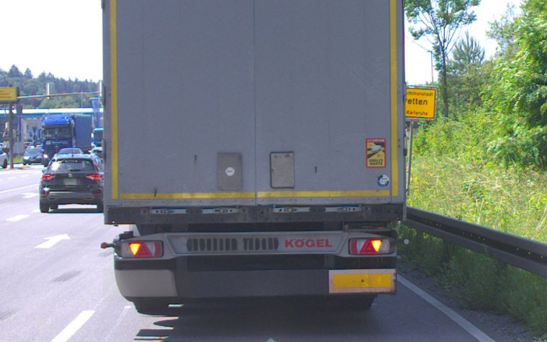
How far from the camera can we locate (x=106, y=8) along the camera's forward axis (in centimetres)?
1508

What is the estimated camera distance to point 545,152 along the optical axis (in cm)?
3690

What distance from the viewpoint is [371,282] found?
50.1ft

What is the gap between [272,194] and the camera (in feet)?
49.6

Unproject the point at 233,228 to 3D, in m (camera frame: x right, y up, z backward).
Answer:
(-0.41, -0.59, -18.59)

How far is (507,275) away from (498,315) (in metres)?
0.64

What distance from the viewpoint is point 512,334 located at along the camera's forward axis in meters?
15.7

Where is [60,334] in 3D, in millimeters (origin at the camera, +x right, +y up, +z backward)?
(-1843, -1408, -15705)

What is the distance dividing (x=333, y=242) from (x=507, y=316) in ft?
9.85

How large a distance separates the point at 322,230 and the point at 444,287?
2663 millimetres

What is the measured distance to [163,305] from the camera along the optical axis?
17.9 m

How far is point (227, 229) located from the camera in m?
18.7

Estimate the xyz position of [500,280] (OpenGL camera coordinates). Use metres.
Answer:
(2.36, -1.13, -18.68)

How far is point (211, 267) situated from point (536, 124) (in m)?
22.7

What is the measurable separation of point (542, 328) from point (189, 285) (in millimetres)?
3266

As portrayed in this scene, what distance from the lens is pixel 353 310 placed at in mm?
17934

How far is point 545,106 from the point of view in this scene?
1479 inches

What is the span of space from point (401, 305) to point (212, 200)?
13.4 ft
